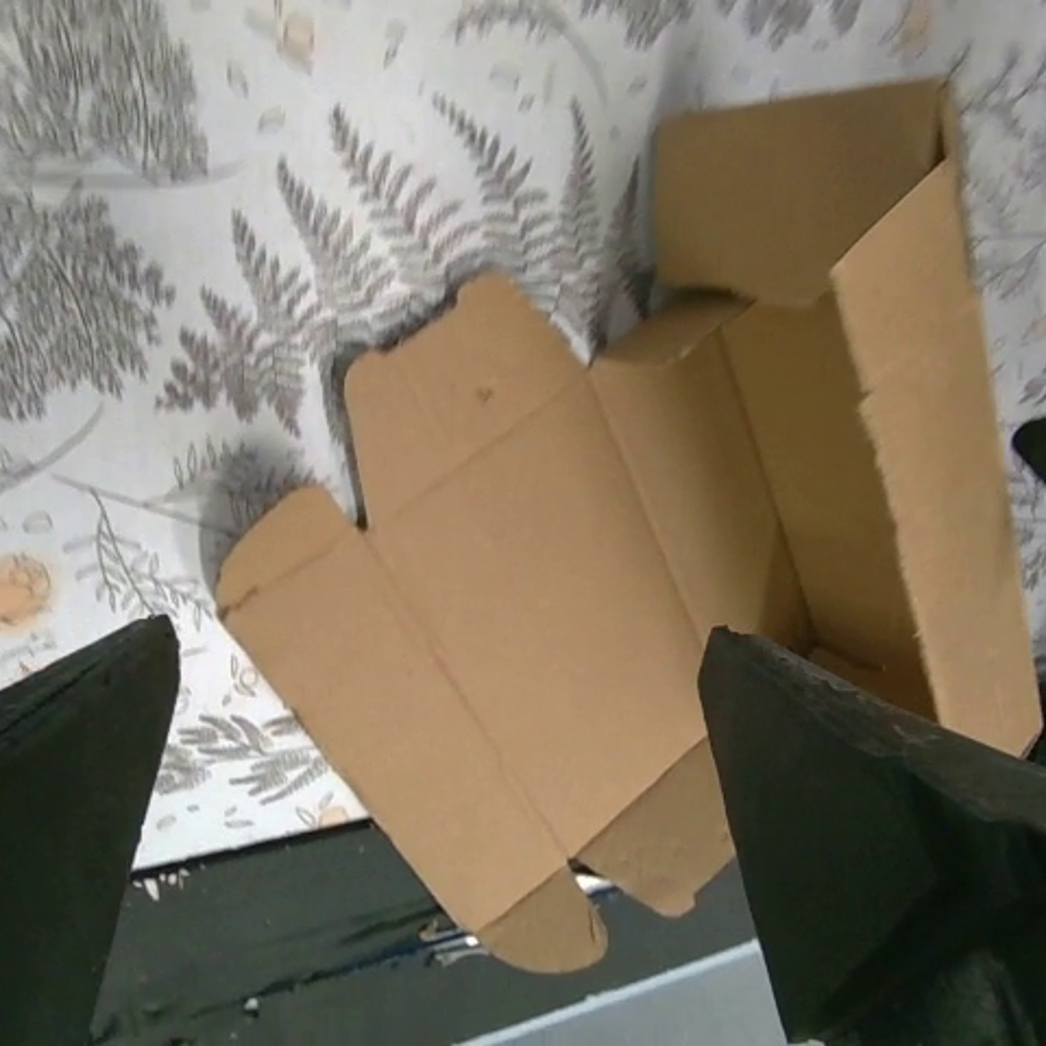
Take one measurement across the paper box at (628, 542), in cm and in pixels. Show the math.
Actual span ~ 22.1 cm
Endpoints: (293, 708), (986, 365)
Apparent span = sqrt((986 - 293)**2 + (708 - 365)**2) = 773 px
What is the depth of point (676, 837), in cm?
38.0
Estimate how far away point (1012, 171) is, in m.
0.350
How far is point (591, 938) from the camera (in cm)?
37.6
